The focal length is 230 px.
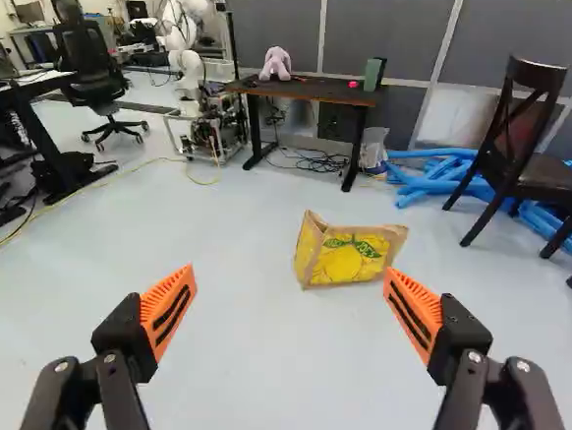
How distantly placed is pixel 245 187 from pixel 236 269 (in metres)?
0.782

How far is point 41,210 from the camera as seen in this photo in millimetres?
1631

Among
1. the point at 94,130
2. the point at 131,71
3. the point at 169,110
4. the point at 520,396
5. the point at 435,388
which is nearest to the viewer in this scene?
the point at 520,396

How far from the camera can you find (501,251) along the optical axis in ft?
4.184

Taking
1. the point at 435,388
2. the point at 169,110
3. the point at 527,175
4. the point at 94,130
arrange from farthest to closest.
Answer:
the point at 169,110 > the point at 94,130 > the point at 527,175 > the point at 435,388

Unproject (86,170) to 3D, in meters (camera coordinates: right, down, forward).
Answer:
(-1.571, -0.348, 1.877)

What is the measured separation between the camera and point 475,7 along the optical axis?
4.490 ft

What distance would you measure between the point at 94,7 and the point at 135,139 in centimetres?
554.7

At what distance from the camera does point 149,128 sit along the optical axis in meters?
2.828

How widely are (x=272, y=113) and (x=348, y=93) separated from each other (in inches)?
29.95

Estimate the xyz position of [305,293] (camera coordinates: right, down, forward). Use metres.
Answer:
(0.091, 0.372, 1.098)

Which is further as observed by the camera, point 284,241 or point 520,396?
point 284,241

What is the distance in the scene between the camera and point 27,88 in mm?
1099

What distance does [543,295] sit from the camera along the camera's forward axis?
1.056 m

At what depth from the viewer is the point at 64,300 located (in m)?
1.084

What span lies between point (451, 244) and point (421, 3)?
148.3 cm

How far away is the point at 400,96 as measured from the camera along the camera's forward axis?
1.791 metres

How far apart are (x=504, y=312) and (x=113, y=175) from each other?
271.4 centimetres

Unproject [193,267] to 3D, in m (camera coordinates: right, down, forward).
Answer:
(-0.487, 0.274, 1.233)

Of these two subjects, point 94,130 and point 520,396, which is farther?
point 94,130

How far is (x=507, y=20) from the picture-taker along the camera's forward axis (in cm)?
133.8

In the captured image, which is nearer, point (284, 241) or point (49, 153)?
point (284, 241)

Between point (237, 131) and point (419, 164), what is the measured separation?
63.51 inches
